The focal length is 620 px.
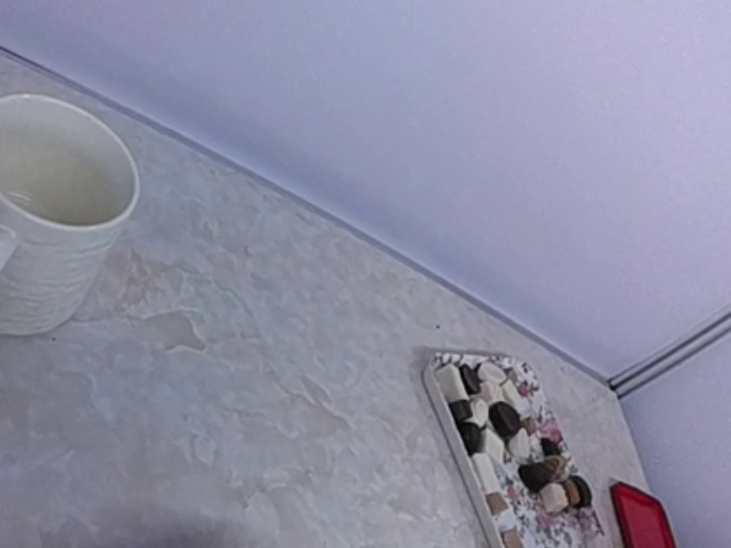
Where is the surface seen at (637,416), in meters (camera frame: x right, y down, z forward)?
(0.470, 0.232, 0.969)

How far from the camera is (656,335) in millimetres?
903

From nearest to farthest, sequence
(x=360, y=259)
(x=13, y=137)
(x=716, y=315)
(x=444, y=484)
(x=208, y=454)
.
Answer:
(x=13, y=137) → (x=208, y=454) → (x=444, y=484) → (x=360, y=259) → (x=716, y=315)

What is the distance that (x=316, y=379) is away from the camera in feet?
1.428

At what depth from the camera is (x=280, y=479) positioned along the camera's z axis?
35.5 cm

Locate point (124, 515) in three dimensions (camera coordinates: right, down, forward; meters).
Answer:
(-0.117, 0.117, 0.268)

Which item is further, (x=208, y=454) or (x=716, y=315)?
(x=716, y=315)

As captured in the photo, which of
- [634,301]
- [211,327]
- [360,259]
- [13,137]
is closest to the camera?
[13,137]

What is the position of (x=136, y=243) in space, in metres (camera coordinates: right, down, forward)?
(-0.150, -0.022, 0.387)

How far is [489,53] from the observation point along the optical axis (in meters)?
0.512

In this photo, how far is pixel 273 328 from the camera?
43.3 centimetres

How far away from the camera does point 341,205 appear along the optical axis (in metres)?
0.603

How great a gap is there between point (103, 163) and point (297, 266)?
0.227 metres

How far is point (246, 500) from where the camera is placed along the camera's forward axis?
1.076ft

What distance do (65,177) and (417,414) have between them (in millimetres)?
331

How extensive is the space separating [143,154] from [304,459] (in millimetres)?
257

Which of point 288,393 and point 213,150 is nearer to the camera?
point 288,393

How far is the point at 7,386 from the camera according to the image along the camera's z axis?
0.262 meters

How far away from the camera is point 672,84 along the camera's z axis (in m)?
0.563

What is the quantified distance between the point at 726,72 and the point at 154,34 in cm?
55.9

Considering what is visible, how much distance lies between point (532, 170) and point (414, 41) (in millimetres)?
201

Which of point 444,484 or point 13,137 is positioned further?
point 444,484

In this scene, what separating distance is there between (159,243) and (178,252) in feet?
0.052
